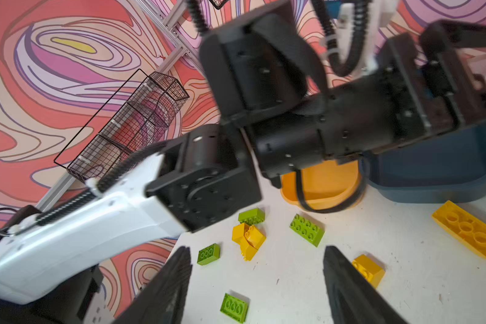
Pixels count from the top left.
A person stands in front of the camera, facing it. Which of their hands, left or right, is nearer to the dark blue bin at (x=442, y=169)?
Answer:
Left
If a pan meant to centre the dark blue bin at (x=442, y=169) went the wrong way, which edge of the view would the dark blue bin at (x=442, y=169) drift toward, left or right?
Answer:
Right
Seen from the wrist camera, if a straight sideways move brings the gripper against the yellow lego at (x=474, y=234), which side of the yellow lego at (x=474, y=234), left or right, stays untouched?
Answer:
Right
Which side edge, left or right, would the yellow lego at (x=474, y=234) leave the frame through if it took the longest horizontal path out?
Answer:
Left
